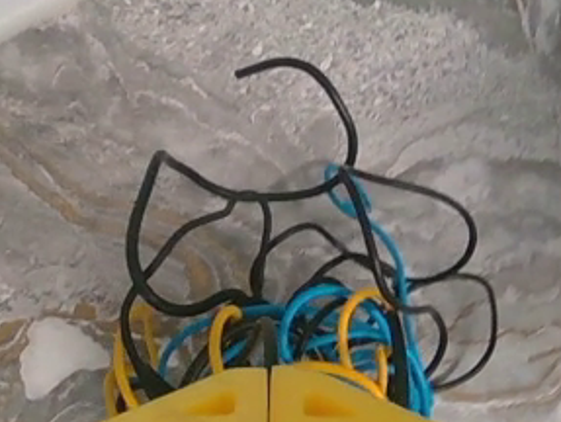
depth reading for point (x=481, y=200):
25.1 cm
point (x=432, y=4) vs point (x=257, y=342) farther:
point (x=432, y=4)
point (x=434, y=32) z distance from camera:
25.3 cm
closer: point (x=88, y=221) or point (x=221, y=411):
point (x=221, y=411)
